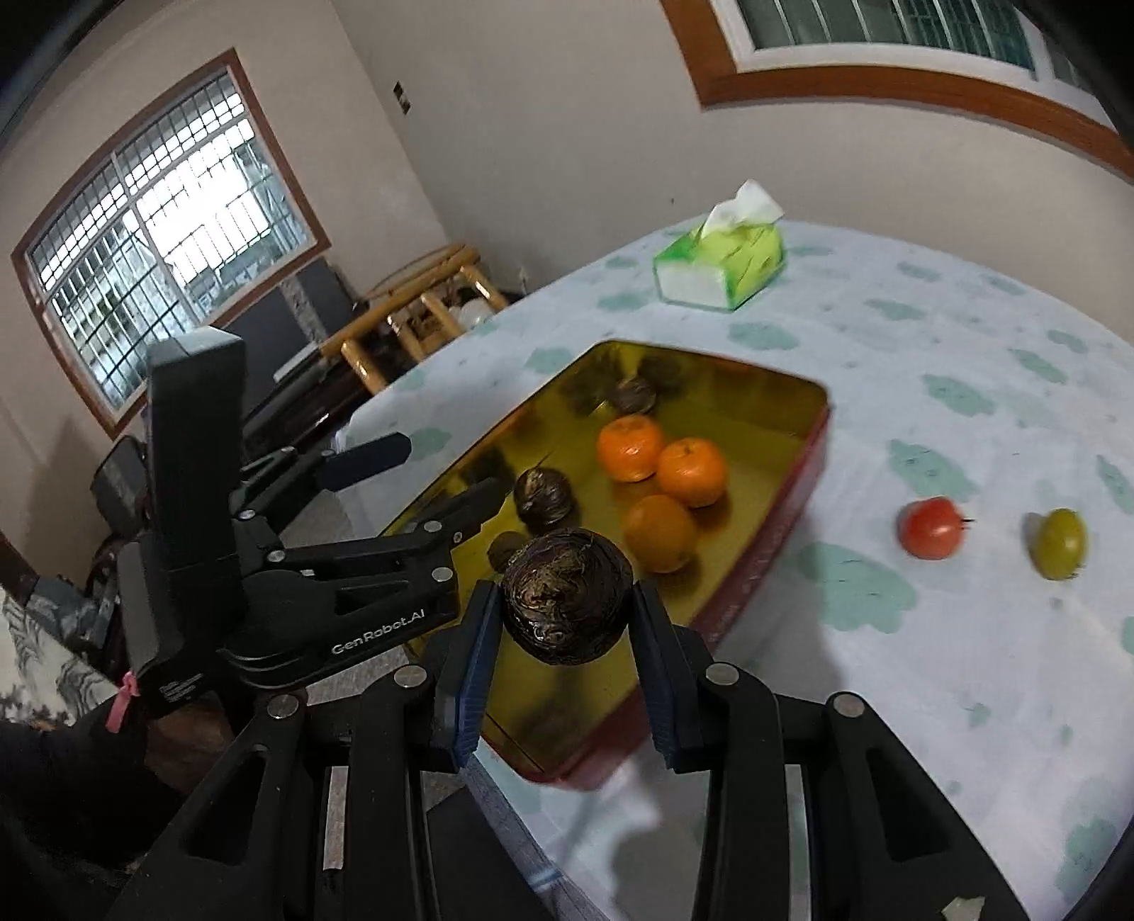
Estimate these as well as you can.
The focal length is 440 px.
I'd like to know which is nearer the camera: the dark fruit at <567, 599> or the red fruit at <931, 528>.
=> The dark fruit
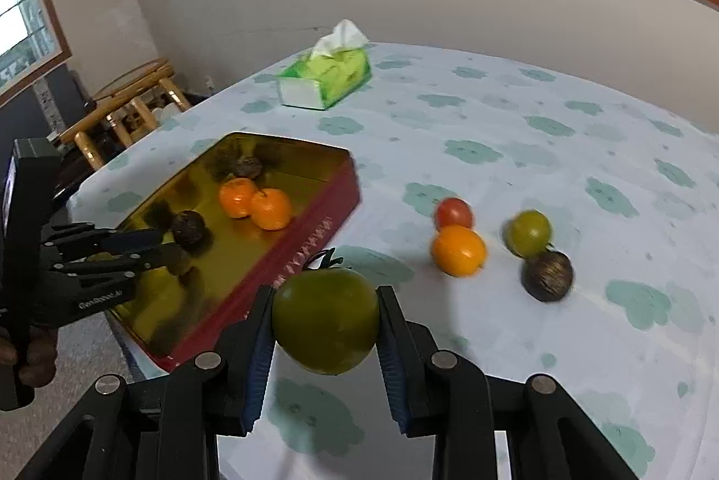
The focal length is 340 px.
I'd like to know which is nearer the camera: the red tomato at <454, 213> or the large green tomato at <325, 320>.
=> The large green tomato
